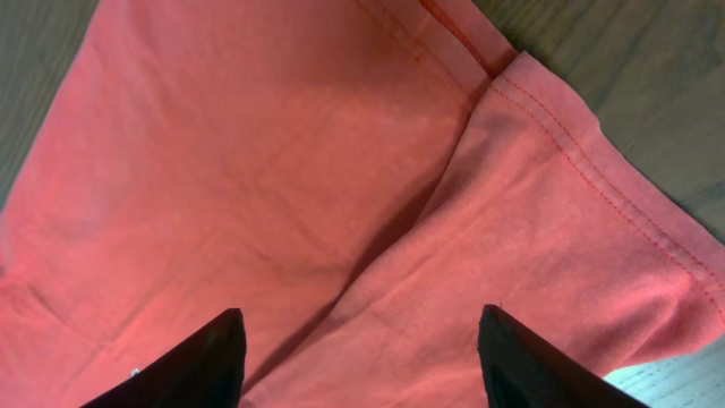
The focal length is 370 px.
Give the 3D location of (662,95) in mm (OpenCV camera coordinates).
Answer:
(127, -45, 152)

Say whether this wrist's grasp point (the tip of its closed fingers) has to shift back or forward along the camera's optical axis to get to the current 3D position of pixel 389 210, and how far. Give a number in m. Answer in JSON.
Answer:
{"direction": "forward", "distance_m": 0.103}

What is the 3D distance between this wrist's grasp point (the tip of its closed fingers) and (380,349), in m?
0.135

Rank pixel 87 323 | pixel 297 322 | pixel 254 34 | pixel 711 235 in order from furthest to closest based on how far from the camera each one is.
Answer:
pixel 87 323 > pixel 297 322 > pixel 254 34 > pixel 711 235

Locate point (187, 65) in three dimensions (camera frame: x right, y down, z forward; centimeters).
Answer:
(-10.0, -8.0, 21.4)

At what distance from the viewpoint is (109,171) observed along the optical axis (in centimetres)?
24.9

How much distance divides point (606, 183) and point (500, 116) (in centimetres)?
5.6

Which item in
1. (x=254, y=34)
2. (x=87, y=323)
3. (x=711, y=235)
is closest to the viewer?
(x=711, y=235)

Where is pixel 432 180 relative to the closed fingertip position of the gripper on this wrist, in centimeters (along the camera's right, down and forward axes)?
(3.7, -4.6, 9.3)

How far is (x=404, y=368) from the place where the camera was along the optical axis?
216 millimetres

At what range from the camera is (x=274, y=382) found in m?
0.248

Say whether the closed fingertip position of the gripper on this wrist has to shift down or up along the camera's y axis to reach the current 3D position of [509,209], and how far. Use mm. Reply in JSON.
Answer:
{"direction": "up", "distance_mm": 32}

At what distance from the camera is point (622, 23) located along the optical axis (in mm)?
150

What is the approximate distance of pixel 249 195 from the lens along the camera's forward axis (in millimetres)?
221

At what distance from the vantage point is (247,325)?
244 mm

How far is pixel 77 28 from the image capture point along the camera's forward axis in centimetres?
23.0

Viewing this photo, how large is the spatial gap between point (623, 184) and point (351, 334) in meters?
0.162

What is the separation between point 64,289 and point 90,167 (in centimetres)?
11.2

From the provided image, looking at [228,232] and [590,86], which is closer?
[590,86]

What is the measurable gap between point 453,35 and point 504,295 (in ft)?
0.429

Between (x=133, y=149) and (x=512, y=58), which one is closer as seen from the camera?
(x=512, y=58)

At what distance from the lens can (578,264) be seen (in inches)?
6.93

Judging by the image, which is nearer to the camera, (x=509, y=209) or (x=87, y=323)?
(x=509, y=209)

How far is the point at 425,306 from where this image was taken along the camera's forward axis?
0.204 m

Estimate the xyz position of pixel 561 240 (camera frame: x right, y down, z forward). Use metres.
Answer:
(0.097, 0.018, 0.176)

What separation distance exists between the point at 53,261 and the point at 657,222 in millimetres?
395

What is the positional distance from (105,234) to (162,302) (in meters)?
0.064
